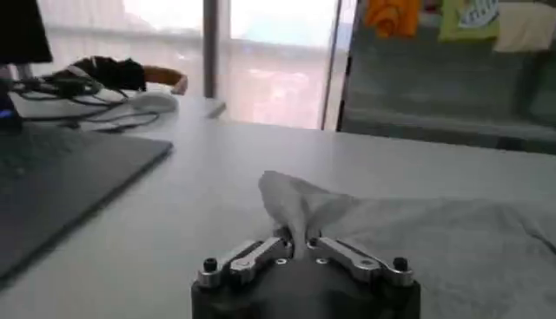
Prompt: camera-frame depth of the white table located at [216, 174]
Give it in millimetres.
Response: 377

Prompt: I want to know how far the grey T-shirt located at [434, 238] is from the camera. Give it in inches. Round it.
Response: 11

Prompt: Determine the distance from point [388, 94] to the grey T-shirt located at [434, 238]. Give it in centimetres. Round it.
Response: 131

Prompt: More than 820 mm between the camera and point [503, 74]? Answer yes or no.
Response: yes

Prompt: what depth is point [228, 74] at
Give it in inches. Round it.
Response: 68

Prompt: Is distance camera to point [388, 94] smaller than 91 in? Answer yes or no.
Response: yes

